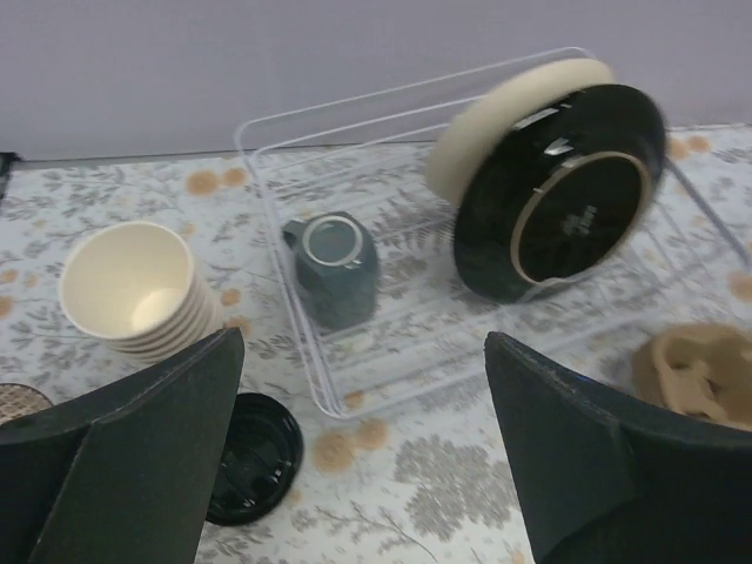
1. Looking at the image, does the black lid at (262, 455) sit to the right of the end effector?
No
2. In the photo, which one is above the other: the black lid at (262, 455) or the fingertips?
In the photo, the fingertips are above the black lid at (262, 455).
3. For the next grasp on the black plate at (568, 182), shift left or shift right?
Right, as far as I can tell.
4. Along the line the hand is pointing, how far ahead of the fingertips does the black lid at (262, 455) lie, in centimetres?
The black lid at (262, 455) is 5 centimetres ahead.
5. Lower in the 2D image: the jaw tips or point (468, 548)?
Point (468, 548) is lower in the 2D image.
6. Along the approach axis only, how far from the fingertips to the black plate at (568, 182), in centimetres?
That'd be 22 centimetres.
